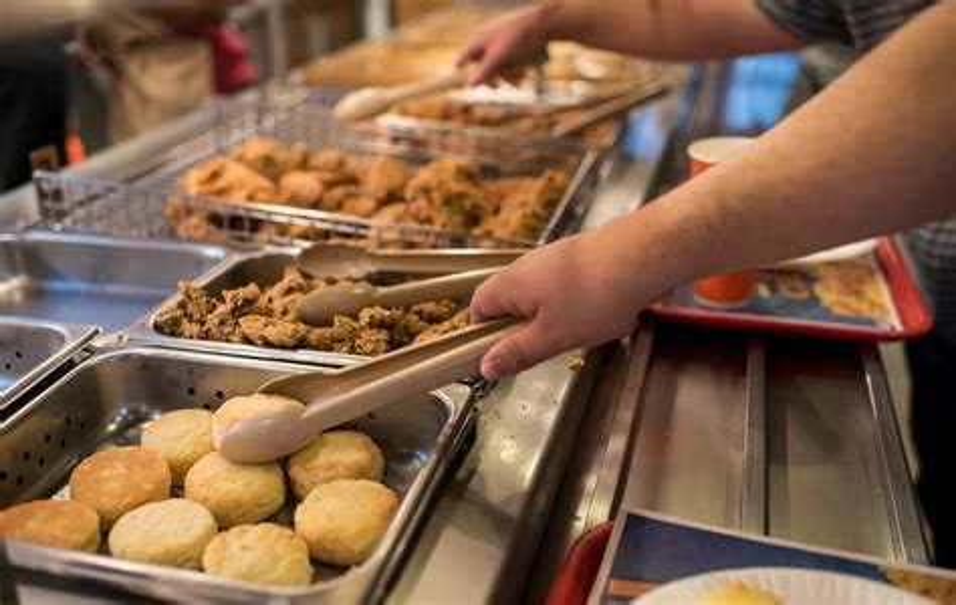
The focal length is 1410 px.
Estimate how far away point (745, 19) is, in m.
1.53
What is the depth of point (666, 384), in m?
1.23
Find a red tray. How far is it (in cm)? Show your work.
Location: (821, 327)
Edge pixels: (656, 313), (924, 301)
Apparent size = √((924 - 656)² + (313 - 301)²) = 268 px
Real size ≈ 25.1 cm
Distance from the camera = focal length × real size / apparent size = 1410 × 25.1 / 268 = 132.1 cm
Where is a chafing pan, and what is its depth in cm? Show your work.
Location: (230, 281)
Edge pixels: (122, 331), (366, 357)
Apparent size = √((366 - 122)² + (357 - 331)²) = 245 px
Real size ≈ 22.3 cm
Distance from the camera = focal length × real size / apparent size = 1410 × 22.3 / 245 = 128.3 cm
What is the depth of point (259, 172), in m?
1.45
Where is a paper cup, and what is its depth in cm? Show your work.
Location: (733, 281)
Edge pixels: (712, 138), (727, 307)
Apparent size = √((727 - 712)² + (307 - 138)²) = 170 px
Real size ≈ 15.7 cm
Distance from the camera = focal length × real size / apparent size = 1410 × 15.7 / 170 = 130.2 cm
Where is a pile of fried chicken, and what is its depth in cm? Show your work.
Location: (370, 190)
Edge pixels: (180, 182), (559, 198)
Apparent size = √((559 - 180)² + (198 - 182)²) = 379 px
Real size ≈ 38.4 cm
Distance from the camera = focal length × real size / apparent size = 1410 × 38.4 / 379 = 142.9 cm
